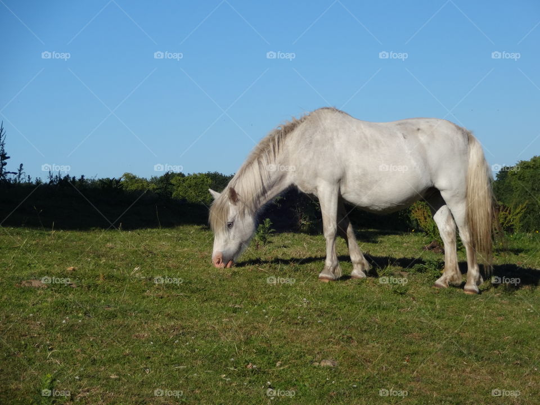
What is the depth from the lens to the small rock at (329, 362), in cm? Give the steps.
Edges: (319, 362), (336, 363)
Real size parallel to the image plane ≈ 16.6 cm
Size in the image = √((336 - 319)² + (363 - 362)²) = 17 px
Focal length ≈ 540 px
Depth = focal length × real size / size in the image = 540 × 16.6 / 17 = 527.3 cm
